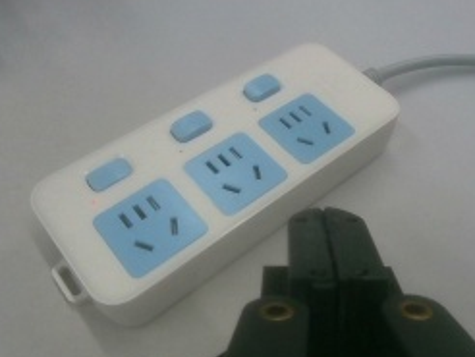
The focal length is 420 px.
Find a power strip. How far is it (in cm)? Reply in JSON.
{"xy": [215, 176], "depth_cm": 17.8}
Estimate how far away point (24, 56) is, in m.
0.247
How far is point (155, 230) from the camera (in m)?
0.163
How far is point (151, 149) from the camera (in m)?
0.184
